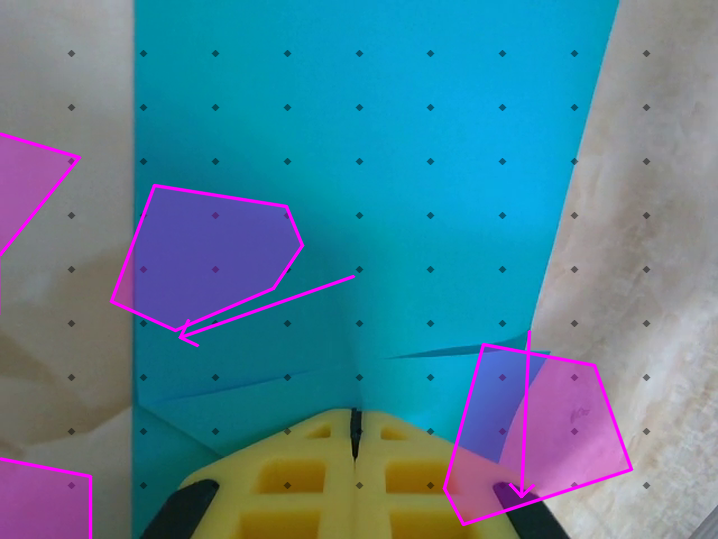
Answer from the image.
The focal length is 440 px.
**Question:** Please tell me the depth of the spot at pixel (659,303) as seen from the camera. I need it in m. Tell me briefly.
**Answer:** It's about 0.180m away.

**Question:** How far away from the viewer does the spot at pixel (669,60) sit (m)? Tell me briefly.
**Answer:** Around 0.128m.

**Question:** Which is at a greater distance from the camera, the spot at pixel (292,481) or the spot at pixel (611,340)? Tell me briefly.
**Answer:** That's the spot at pixel (611,340).

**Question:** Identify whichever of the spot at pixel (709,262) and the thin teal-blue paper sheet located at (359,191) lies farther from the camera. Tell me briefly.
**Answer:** The farther one is the spot at pixel (709,262).

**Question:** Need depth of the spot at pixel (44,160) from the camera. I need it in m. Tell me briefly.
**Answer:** Maybe 0.052m.

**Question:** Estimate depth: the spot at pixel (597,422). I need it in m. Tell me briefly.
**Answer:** Depth: 0.178m.

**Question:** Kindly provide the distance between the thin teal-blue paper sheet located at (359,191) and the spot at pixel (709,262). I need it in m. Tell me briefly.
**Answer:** Looks like 0.205m.

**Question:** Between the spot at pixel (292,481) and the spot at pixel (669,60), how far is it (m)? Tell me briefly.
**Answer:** My estimate is 0.152m.

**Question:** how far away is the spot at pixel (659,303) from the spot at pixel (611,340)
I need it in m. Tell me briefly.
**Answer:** Just about 0.037m.

